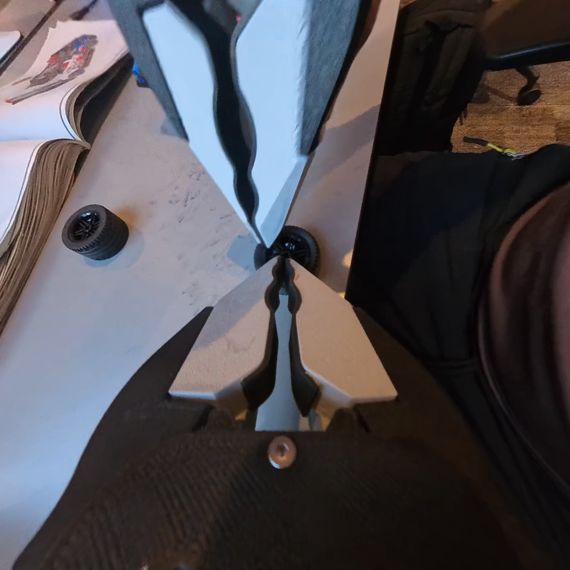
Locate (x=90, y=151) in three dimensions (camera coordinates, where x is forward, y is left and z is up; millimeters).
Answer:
(266, 217, 149)

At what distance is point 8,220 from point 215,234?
188 mm

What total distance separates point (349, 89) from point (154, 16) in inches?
7.65

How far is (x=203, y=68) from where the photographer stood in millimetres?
87

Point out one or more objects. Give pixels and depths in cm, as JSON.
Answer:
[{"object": "open instruction booklet", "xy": [33, 101], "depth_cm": 25.4}, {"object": "table", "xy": [93, 324], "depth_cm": 18.9}, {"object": "small black wheel", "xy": [295, 246], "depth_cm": 15.6}]

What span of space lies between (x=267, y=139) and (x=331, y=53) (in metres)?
0.03

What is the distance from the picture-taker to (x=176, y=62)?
0.293 ft

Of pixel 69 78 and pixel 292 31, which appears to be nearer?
pixel 292 31

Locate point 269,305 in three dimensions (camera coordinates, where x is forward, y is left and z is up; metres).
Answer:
(0.100, 0.006, -0.008)

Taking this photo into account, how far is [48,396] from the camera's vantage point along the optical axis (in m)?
0.17

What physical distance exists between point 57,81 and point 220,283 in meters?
0.35

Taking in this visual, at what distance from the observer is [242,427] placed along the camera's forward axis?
13.8 cm

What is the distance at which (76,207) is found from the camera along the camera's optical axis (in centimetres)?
23.9

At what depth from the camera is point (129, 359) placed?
0.568 feet

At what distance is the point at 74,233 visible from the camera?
0.20 meters

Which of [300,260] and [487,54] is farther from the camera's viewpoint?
[487,54]

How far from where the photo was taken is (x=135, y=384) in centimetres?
6.7

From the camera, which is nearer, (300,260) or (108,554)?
(108,554)
